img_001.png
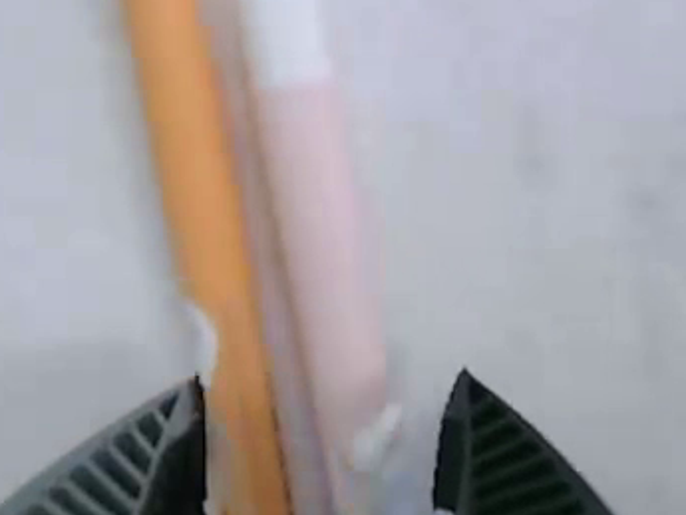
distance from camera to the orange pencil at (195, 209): 5.0 inches
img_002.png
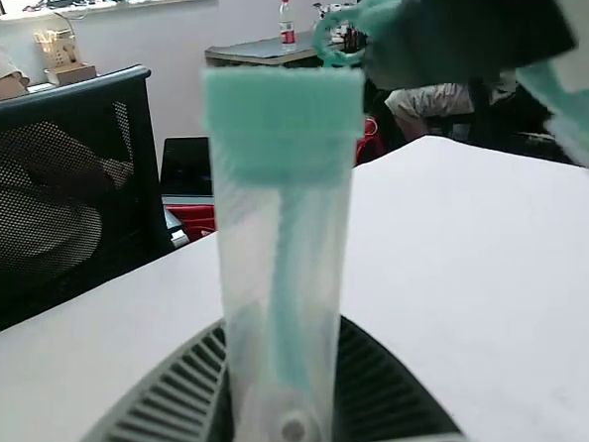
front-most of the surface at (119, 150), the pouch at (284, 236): the pouch at (284, 236)
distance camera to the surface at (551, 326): 13.9 inches
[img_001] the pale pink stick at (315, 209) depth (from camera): 5.1 inches
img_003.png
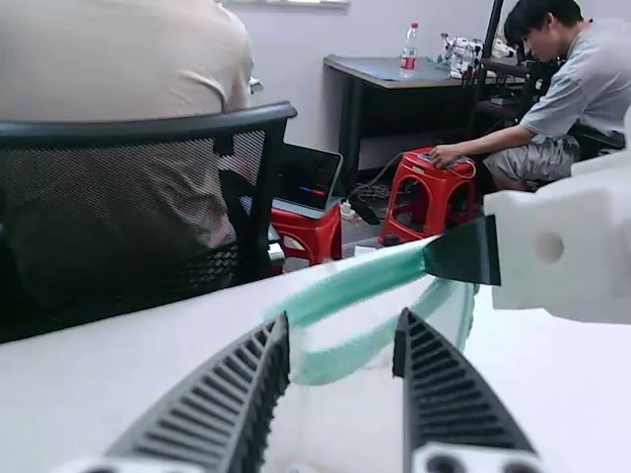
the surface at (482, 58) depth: 96.7 inches
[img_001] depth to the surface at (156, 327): 5.7 inches
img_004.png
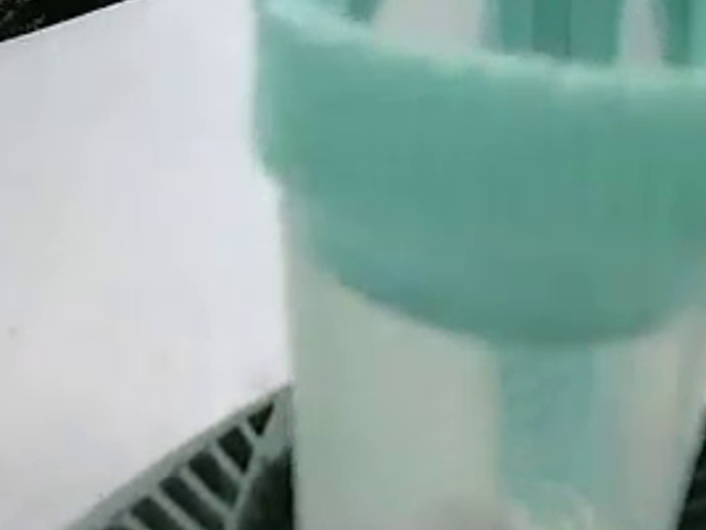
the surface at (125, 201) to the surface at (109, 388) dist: 3.2 inches
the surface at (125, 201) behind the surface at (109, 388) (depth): 2.3 inches
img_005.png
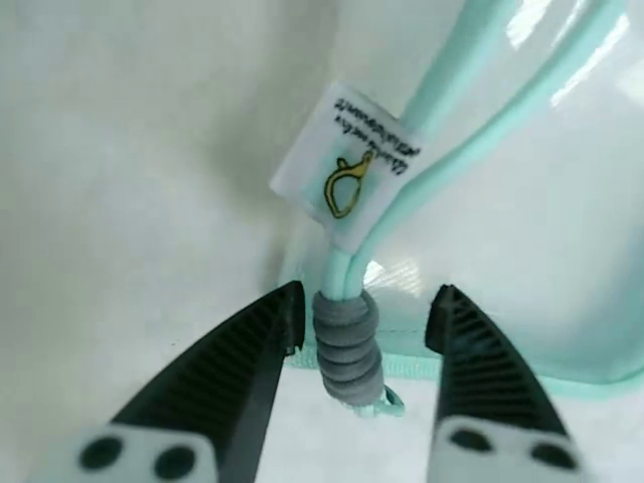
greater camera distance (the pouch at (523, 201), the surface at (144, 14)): the pouch at (523, 201)
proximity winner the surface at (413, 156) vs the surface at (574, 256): the surface at (413, 156)
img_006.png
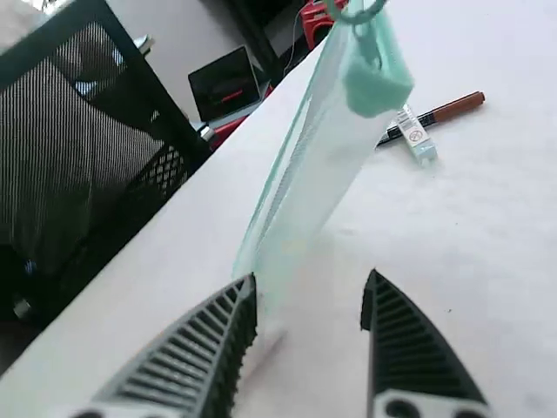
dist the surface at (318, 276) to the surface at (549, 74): 10.0 inches
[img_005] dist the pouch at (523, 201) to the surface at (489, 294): 1.4 inches
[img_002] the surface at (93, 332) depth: 16.3 inches
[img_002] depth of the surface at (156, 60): 87.2 inches
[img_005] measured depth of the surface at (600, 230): 6.0 inches
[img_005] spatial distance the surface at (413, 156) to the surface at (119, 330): 4.7 inches
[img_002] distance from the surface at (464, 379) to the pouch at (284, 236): 11.2 inches
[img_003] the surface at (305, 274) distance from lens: 23.2 inches
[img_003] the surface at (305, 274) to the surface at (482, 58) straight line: 91.6 inches
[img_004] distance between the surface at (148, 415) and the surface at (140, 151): 4.7 inches
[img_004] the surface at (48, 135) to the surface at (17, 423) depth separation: 3.7 inches
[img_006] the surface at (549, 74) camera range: 12.9 inches
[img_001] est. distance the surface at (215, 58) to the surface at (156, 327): 1.8 inches
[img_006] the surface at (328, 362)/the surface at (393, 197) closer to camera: the surface at (328, 362)
